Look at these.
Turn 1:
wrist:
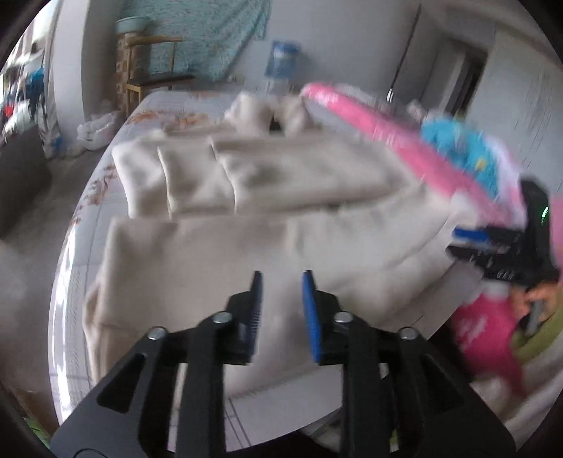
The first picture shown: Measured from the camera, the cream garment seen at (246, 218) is 19.2 centimeters away.
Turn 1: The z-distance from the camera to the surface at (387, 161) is 38.7 centimeters.
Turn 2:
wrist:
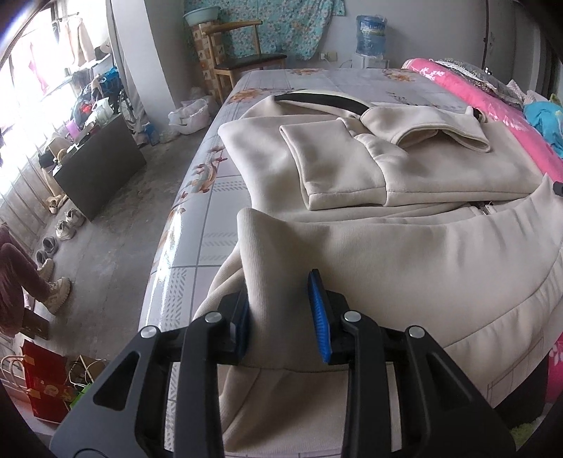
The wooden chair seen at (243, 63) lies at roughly 103.2 centimeters from the camera.
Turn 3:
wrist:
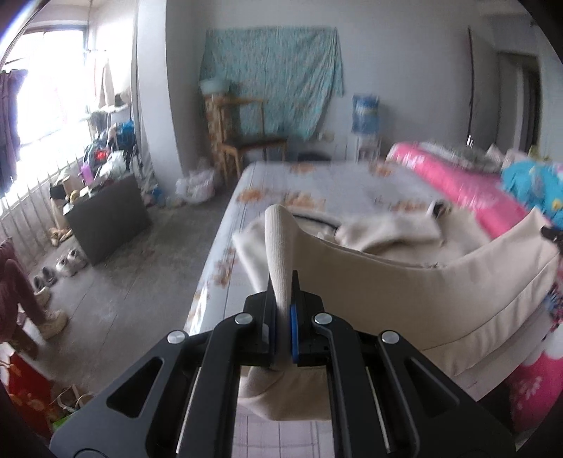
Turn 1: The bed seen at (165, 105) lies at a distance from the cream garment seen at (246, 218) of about 45.5 centimeters.
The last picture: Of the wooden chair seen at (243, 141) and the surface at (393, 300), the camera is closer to the surface at (393, 300).
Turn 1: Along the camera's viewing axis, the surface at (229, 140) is 27.0 centimeters out.
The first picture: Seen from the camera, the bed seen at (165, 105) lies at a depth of 42.3 centimeters.
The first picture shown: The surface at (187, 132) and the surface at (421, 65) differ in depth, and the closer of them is the surface at (187, 132).
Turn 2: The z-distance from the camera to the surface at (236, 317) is 7.7 centimeters.
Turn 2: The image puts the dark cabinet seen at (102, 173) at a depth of 91.6 centimeters.
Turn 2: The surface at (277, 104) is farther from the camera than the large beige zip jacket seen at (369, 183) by 8.8 centimeters.
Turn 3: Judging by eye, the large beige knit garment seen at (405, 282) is 17.5 centimeters from the camera.
